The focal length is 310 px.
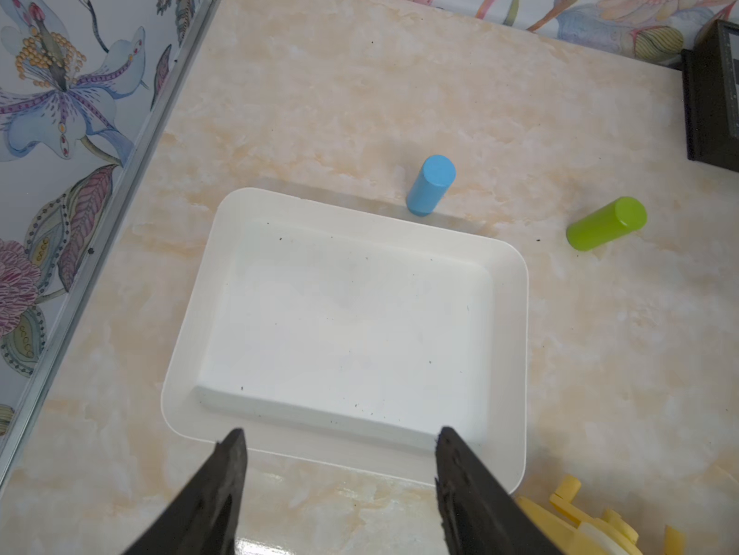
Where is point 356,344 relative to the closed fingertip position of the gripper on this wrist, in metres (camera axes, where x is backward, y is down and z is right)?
(-0.185, 0.008, -0.005)

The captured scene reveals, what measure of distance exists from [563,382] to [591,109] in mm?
302

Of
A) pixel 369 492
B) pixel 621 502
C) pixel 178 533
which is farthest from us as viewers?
pixel 621 502

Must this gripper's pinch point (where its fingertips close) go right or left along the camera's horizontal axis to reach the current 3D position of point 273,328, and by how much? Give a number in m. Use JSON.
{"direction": "left", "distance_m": 0.080}

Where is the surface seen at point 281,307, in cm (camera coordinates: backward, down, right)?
(-27.9, 2.6, -8.2)

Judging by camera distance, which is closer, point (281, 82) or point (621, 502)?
point (621, 502)

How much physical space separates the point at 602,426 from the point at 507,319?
12.2 cm

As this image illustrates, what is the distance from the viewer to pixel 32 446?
0.745ft

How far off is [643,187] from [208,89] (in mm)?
493

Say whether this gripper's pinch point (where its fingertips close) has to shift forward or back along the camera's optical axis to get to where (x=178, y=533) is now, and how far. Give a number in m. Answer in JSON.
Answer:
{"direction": "back", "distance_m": 0.038}

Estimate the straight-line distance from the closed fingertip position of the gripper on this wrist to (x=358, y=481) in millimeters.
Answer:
193

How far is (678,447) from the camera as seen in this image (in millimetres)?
304

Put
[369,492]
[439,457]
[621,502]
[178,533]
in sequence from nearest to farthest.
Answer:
[178,533] < [439,457] < [369,492] < [621,502]

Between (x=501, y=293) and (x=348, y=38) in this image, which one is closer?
(x=501, y=293)

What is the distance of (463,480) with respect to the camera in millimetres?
80

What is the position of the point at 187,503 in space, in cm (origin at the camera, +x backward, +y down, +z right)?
(-6.5, 4.6, -4.0)

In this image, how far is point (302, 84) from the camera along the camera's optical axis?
1.128 ft

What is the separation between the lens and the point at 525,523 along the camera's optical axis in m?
0.065

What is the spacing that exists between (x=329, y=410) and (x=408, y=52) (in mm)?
384

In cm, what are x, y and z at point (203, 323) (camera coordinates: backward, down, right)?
(-25.3, 3.6, -14.2)

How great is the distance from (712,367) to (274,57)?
0.542 metres

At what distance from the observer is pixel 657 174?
0.377 metres

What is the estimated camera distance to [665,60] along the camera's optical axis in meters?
0.446

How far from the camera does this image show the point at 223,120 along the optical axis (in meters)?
0.319

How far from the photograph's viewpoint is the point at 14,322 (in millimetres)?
252

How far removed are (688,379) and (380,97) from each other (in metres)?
0.405

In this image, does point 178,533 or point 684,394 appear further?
point 684,394
